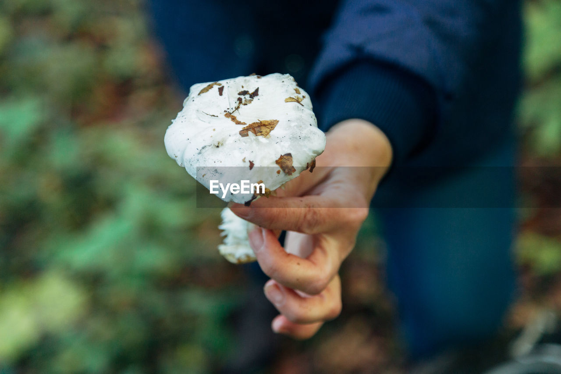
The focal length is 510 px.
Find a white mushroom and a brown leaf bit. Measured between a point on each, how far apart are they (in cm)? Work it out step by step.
White mushroom: pixel (245, 141), depth ~ 23.9 cm
Brown leaf bit: pixel (259, 128), depth ~ 24.4 cm
Difference in the image plane ~ 0.9 cm
Depth difference = 24.4 - 23.9 = 0.5 cm
Total distance = sqrt(difference in the image plane**2 + depth difference**2) = sqrt(0.9**2 + 0.5**2) = 1.0 cm
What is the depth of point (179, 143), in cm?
24.1
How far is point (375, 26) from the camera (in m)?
0.329
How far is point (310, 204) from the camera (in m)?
0.263
